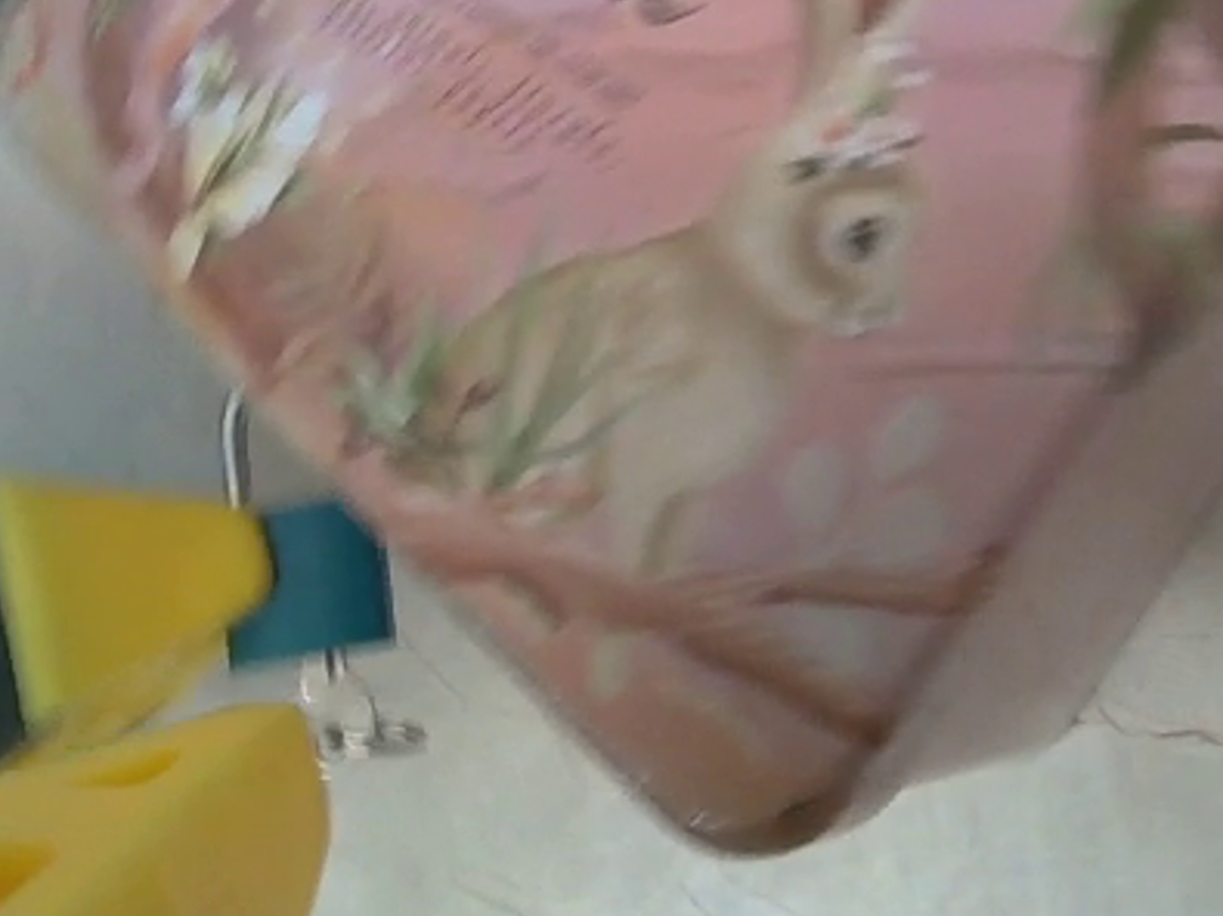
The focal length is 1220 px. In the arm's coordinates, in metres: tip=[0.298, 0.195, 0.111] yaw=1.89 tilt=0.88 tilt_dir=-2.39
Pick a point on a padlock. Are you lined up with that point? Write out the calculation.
Padlock: at (314, 580)
Where the gripper would land if it went straight down: (877, 753)
Gap right in the picture ≈ -0.109 m
Gap up in the picture ≈ 0.023 m
Picture right, in the arm's axes = (cos(yaw), sin(yaw)) = (cos(1.89), sin(1.89)) = (-0.314, 0.949)
Picture up, in the arm's axes = (-sin(yaw), cos(yaw)) = (-0.949, -0.314)
Move = gap right × picture right + gap up × picture up = -0.109 × (-0.314, 0.949) + 0.023 × (-0.949, -0.314) = (0.012, -0.111) m
Target = tip + move = (0.298, 0.195) + (0.012, -0.111) = (0.310, 0.084) m
Distance to move = √(0.012² + (-0.111)²) = 0.112 m
Lined up (within 0.02 m)? 0.112 ≥ 0.02, so no
